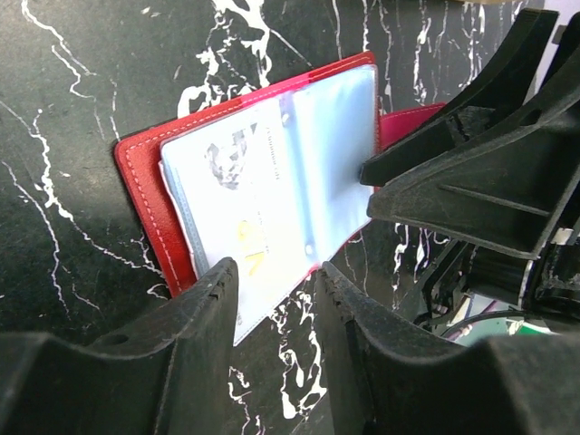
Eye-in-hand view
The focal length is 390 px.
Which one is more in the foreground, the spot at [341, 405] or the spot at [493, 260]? the spot at [341, 405]
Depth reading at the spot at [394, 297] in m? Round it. 0.32 meters
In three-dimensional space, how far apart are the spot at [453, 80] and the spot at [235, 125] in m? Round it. 0.25 meters
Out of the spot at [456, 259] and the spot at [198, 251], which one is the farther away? the spot at [456, 259]
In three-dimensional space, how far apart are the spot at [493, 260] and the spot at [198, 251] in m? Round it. 0.36 meters
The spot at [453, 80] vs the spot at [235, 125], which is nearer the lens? the spot at [235, 125]
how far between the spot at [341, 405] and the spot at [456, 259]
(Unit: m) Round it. 0.35 meters
